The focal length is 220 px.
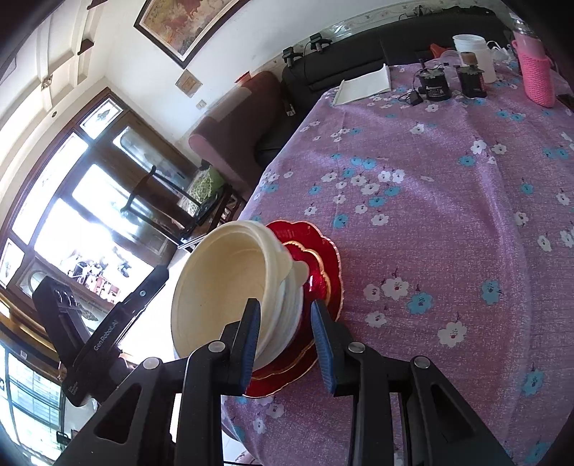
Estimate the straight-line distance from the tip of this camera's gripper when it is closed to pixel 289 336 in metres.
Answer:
0.038

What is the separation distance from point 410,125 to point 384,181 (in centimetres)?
13.6

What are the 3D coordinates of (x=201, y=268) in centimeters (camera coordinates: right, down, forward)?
(-8.9, 2.3, 22.9)

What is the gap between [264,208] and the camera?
1.286 feet

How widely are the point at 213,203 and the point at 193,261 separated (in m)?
1.269

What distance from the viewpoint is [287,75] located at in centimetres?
129.6

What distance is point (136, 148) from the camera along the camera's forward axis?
95.47 inches

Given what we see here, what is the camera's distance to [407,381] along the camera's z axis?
0.199 feet

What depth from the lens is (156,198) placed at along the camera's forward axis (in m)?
1.398

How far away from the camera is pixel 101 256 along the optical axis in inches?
98.31

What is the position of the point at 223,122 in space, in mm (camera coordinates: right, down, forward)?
(-383, -800, 1209)

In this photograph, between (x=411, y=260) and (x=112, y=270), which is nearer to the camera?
(x=411, y=260)

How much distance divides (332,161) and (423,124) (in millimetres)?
174

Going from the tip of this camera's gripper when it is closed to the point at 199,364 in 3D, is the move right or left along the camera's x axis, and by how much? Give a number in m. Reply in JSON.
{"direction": "left", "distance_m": 0.031}

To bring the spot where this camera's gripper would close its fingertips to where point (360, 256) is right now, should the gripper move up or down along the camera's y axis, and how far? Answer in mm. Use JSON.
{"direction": "up", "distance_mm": 27}

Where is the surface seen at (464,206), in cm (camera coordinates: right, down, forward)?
(19.3, -4.4, 17.3)

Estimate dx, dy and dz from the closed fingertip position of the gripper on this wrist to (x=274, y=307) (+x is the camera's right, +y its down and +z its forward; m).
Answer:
(-0.007, 0.004, 0.014)

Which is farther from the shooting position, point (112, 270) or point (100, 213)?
point (112, 270)

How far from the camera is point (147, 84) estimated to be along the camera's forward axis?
1.843 meters

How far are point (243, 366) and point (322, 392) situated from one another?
0.137 meters

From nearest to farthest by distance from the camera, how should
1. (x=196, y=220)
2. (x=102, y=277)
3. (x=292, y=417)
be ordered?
1. (x=292, y=417)
2. (x=196, y=220)
3. (x=102, y=277)

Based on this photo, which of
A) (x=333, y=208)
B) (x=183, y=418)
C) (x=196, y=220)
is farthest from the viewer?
(x=196, y=220)

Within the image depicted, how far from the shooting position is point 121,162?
2249mm

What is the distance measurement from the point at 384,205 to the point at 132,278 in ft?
11.904

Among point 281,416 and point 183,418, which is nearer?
point 183,418

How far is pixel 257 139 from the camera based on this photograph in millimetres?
1431

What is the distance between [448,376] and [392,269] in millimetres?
119
